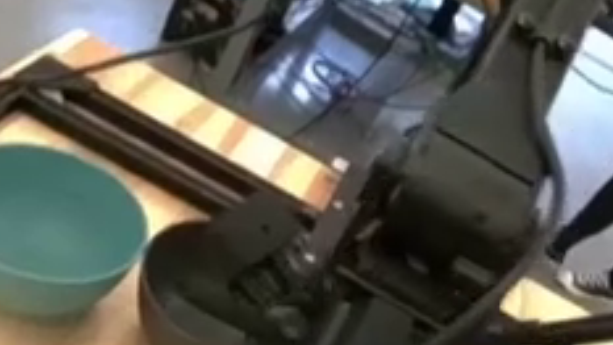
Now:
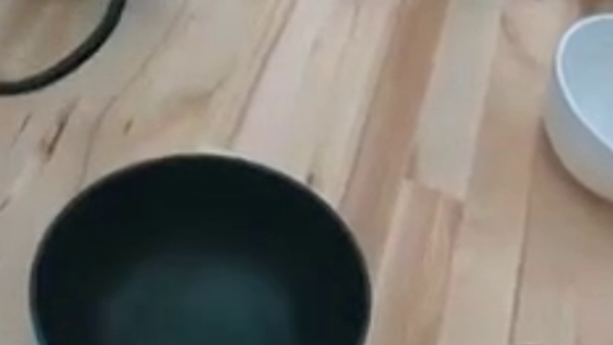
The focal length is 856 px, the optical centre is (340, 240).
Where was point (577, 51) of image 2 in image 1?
out of view
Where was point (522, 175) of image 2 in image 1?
out of view
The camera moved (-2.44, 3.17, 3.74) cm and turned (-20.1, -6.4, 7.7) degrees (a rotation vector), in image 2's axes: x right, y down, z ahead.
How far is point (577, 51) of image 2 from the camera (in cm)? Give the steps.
In image 1: out of view, so can't triangulate
Estimated depth ~ 60.2 cm
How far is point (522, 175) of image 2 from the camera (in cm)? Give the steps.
In image 1: out of view, so can't triangulate
Estimated depth ~ 60.3 cm
